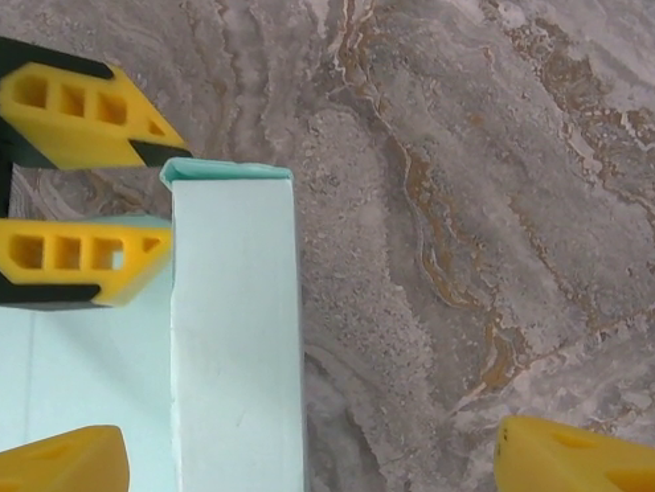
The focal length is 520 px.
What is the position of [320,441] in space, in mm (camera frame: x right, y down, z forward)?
(-3, 92, 242)

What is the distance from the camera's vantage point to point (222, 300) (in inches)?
6.07

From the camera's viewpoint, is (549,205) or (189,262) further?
(549,205)

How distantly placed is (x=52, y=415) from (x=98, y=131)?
15.3cm

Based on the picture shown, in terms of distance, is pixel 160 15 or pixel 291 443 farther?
pixel 160 15

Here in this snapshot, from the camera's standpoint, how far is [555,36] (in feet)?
0.915

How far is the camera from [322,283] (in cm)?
25.9

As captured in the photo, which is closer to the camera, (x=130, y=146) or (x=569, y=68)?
(x=130, y=146)

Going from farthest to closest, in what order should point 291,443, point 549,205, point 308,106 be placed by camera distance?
1. point 308,106
2. point 549,205
3. point 291,443

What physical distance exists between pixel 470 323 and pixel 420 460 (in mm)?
68

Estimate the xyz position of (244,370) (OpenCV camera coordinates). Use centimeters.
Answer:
(-2.5, 3.7, 15.0)

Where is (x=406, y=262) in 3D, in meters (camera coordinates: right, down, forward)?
(0.039, 0.008, 0.258)

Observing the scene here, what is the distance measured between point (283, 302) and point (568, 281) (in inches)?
6.23

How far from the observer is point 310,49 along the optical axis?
11.43 inches

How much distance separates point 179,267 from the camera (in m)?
0.155

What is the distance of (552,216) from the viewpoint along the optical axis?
10.12 inches

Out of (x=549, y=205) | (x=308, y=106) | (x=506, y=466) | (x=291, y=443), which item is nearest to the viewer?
(x=506, y=466)

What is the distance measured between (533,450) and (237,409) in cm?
9.0

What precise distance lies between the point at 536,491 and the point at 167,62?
29.0 cm

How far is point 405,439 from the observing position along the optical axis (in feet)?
0.785

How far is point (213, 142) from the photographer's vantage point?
0.283 metres

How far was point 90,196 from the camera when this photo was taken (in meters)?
0.282

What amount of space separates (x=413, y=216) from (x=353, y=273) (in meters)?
0.042
